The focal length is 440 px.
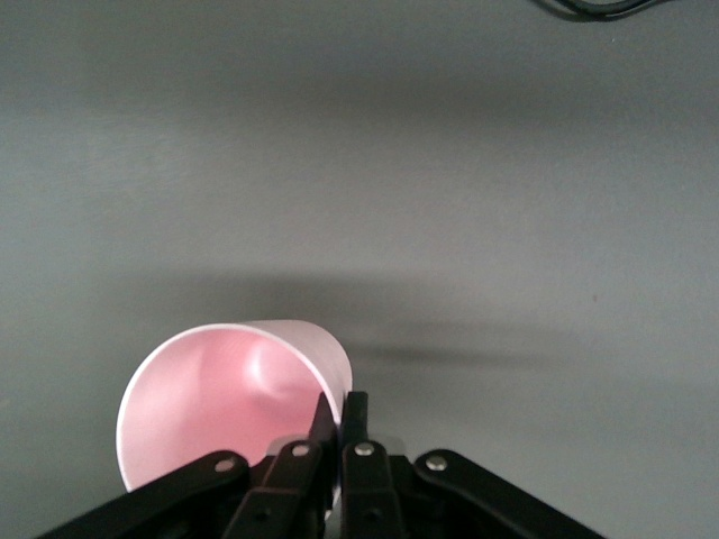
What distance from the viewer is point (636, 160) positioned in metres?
0.26

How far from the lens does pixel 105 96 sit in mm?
280

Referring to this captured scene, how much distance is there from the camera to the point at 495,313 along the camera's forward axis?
27.4 centimetres

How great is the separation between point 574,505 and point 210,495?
273mm

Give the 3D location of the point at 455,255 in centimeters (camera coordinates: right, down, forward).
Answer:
(5.8, -1.0, 27.2)

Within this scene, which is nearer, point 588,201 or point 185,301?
point 588,201

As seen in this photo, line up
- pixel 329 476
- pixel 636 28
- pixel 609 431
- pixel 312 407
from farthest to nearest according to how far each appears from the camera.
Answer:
pixel 609 431 > pixel 636 28 > pixel 312 407 > pixel 329 476

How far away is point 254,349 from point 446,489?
13.3 cm

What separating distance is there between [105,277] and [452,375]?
0.24m

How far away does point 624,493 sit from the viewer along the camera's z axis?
281 millimetres

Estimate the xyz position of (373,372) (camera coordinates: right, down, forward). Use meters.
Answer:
(0.007, 0.066, 0.286)

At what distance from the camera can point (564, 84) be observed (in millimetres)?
255

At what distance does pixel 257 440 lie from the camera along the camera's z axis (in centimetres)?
19.4

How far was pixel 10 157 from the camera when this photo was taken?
0.955 feet

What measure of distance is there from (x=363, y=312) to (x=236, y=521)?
19.9cm

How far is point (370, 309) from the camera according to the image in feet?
0.92

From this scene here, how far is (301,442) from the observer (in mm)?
124

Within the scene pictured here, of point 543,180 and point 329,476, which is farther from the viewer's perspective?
point 543,180

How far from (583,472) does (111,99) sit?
1.287ft

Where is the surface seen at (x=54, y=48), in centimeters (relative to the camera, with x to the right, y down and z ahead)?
(-20.0, -14.4, 28.0)

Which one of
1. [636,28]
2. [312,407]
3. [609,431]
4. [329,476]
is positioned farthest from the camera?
[609,431]

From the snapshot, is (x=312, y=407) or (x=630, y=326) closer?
(x=312, y=407)

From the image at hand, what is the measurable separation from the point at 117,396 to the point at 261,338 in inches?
6.41
